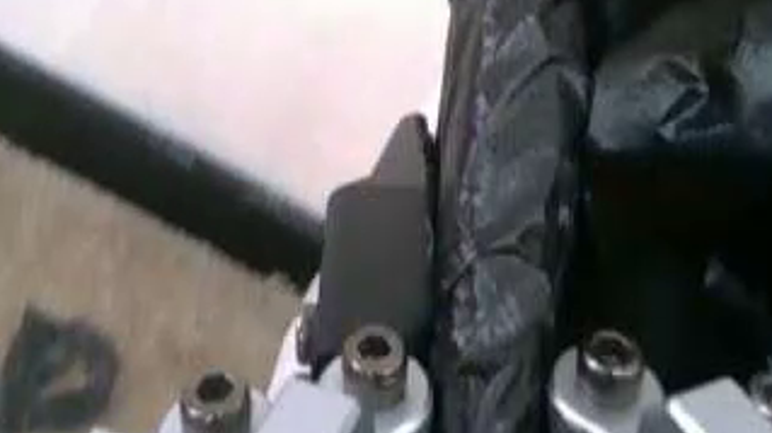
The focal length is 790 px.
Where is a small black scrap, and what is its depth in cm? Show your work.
Pixel: (54, 354)
Endpoints: (6, 364), (109, 391)
Size in the image = sqrt((109 - 6)^2 + (391 - 364)^2) = 106 px
Real size ≈ 5.8 cm
Depth = focal length * real size / size in the image = 790 * 5.8 / 106 = 43.2 cm
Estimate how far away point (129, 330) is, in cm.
47.9
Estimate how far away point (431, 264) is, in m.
0.11
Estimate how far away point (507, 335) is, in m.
0.10
